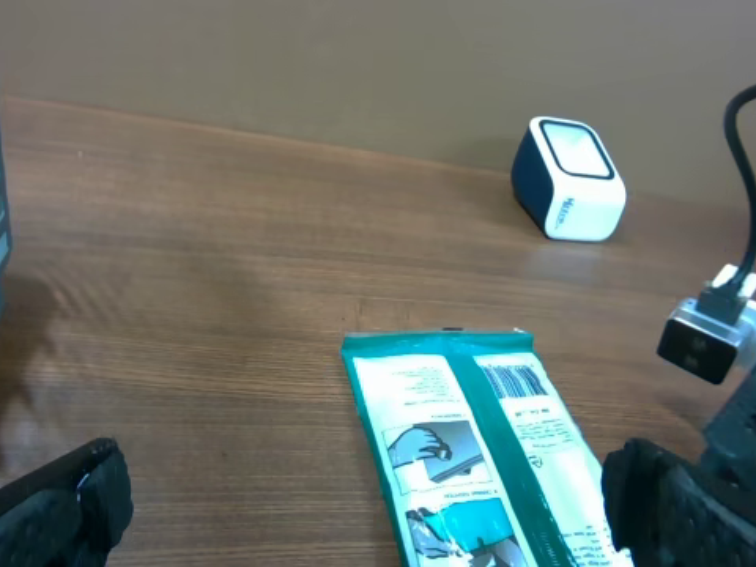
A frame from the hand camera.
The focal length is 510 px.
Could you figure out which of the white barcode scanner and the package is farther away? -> Looks like the white barcode scanner.
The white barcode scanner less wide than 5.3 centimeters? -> No
